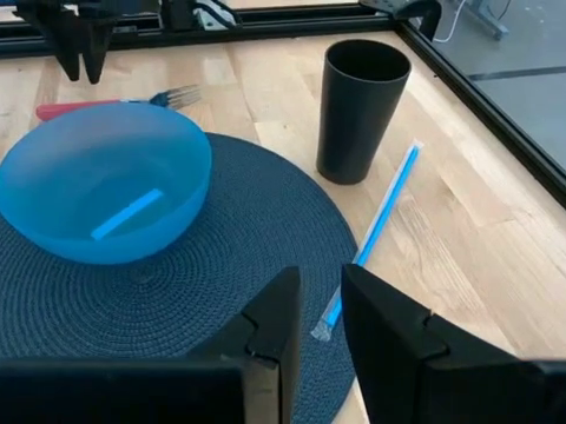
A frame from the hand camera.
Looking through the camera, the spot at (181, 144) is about 364 mm away.
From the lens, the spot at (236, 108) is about 491 mm away.
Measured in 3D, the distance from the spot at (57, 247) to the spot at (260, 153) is 230 mm.
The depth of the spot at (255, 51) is 589 mm.
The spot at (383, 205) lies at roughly 395 mm from the camera.
